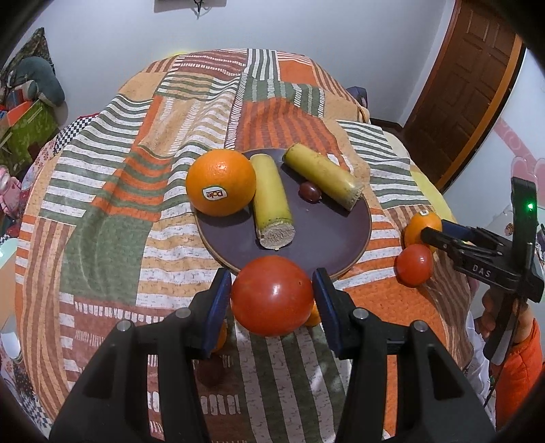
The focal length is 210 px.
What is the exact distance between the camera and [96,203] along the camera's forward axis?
0.17m

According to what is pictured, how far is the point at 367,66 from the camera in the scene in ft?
3.98

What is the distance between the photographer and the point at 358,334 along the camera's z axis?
0.217 ft

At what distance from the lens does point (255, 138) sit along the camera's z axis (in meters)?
0.30

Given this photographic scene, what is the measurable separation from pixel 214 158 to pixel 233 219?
6.6 cm

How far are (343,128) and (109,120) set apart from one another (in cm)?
44.0

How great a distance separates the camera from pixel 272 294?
0.10m

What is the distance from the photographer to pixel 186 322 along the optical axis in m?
0.07

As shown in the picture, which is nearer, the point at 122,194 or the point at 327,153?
the point at 122,194

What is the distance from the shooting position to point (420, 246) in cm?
18.6

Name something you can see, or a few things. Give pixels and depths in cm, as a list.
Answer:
- purple plate [336,238]: 21.4 cm
- dark grape [309,191]: 23.7 cm

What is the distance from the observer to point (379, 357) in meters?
0.05

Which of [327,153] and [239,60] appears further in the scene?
[239,60]

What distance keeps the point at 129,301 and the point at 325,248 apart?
0.19 meters

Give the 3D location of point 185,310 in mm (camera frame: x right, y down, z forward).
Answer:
(-36, 37, 75)

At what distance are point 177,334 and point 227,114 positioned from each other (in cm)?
35.5

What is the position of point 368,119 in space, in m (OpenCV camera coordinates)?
(0.283, -0.300, 0.529)

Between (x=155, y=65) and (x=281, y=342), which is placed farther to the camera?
(x=155, y=65)
